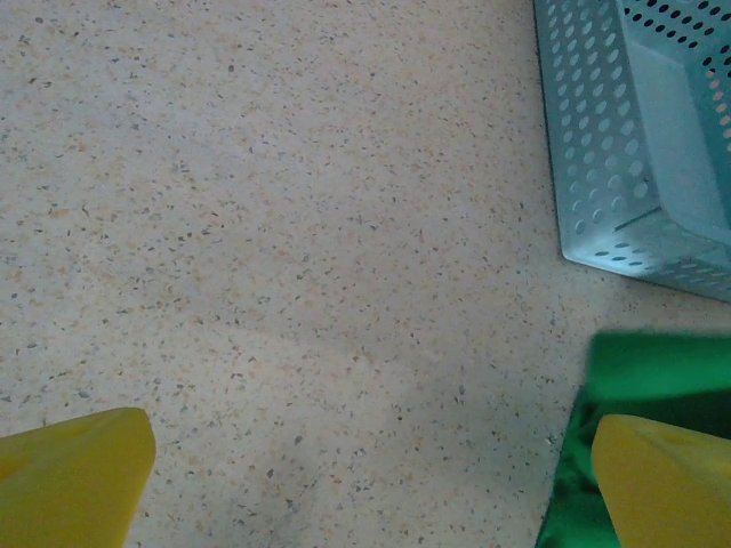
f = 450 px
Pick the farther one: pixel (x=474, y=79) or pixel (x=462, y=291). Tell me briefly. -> As for pixel (x=474, y=79) and pixel (x=462, y=291), the farther away is pixel (x=474, y=79).
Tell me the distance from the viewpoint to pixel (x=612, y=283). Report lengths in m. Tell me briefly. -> The estimated depth of pixel (x=612, y=283) from the camera is 0.319 m.
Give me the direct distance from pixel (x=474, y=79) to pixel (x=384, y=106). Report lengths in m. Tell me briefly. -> The real-world distance between pixel (x=474, y=79) and pixel (x=384, y=106) is approximately 0.091 m.
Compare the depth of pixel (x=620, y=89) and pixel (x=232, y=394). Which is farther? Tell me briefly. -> Given pixel (x=620, y=89) and pixel (x=232, y=394), the farther one from the lens is pixel (x=620, y=89).
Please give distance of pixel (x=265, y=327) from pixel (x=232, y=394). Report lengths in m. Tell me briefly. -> As the crow flies, pixel (x=265, y=327) to pixel (x=232, y=394) is 0.036 m.
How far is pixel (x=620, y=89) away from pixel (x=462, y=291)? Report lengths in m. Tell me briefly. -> Straight-line distance, pixel (x=620, y=89) to pixel (x=462, y=291): 0.161 m.
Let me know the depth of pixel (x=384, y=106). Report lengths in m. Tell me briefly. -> In camera coordinates, pixel (x=384, y=106) has a depth of 0.299 m.
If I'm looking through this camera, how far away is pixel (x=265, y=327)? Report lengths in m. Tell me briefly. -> Measured from the camera, pixel (x=265, y=327) is 0.222 m away.
